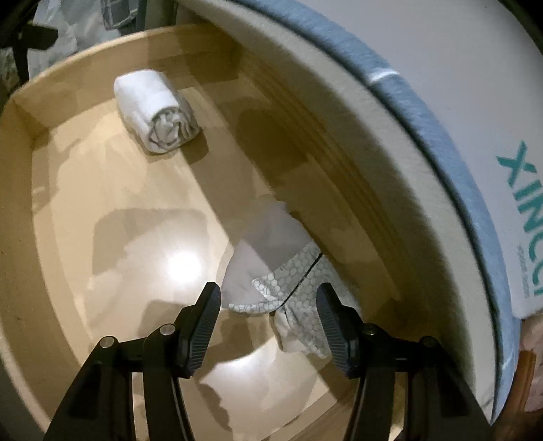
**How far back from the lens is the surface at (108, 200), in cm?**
Around 13.8 cm

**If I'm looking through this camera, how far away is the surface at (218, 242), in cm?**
Around 15.9 cm

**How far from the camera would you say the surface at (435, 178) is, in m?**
Around 0.045 m

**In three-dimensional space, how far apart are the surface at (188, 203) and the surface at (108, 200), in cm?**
Around 6.9 cm

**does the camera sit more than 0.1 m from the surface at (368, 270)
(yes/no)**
Yes

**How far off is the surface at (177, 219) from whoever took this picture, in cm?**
Around 15.4 cm

